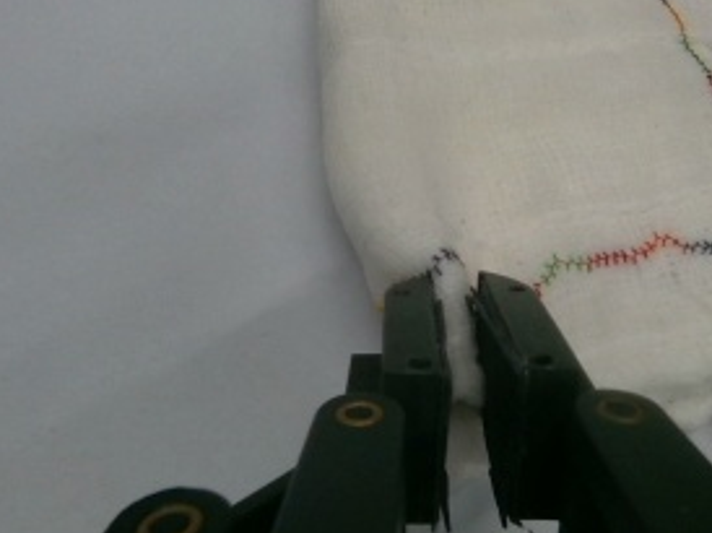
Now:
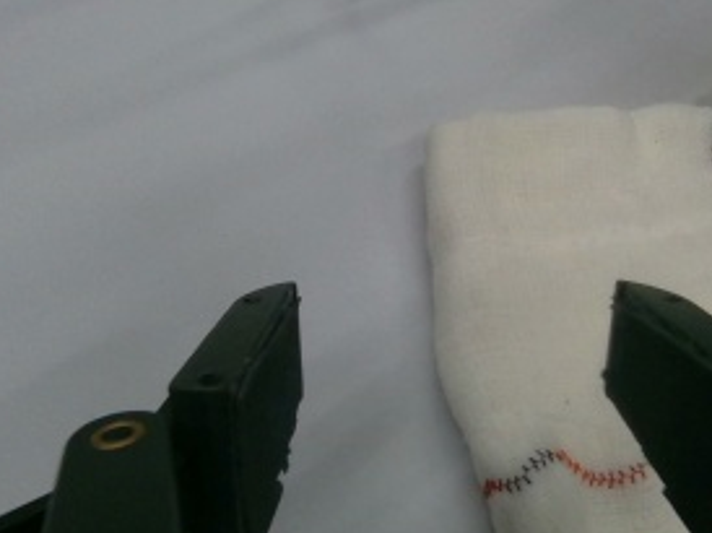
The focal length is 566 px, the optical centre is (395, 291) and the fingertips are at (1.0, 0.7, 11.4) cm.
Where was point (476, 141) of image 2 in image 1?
out of view
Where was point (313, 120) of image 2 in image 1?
out of view
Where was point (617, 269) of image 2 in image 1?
[528, 85]
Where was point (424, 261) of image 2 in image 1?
[316, 80]
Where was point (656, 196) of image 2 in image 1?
[579, 12]
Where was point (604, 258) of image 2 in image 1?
[514, 73]
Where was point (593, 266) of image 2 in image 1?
[501, 80]
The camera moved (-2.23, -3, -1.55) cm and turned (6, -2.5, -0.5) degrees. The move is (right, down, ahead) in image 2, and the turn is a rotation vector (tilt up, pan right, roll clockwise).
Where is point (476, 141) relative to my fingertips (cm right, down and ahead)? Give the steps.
In image 1: out of view, so can't triangulate
Depth ≈ 18.2 cm
Right of the camera = (x − centre x) × depth ÷ focal length = (476 − 395) × 18.2 ÷ 566 = 2.6 cm
Down from the camera = (y − centre y) × depth ÷ focal length = (141 − 291) × 18.2 ÷ 566 = -4.8 cm
From the fingertips = (right, down, depth) − fingertips = (2.6, -4.8, 18.2) − (1.0, 0.7, 11.4) = (1.6, -5.5, 6.8) cm
If I closed now, would that point be between the fingertips? no
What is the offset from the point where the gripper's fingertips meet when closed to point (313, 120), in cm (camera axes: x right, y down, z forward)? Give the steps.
In image 1: out of view, so can't triangulate
Depth ≈ 19.3 cm
Right of the camera = (x − centre x) × depth ÷ focal length = (313 − 395) × 19.3 ÷ 566 = -2.8 cm
Down from the camera = (y − centre y) × depth ÷ focal length = (120 − 291) × 19.3 ÷ 566 = -5.8 cm
From the fingertips = (right, down, depth) − fingertips = (-2.8, -5.8, 19.3) − (1.0, 0.7, 11.4) = (-3.8, -6.5, 7.9) cm
If I closed now, would that point be between the fingertips? no
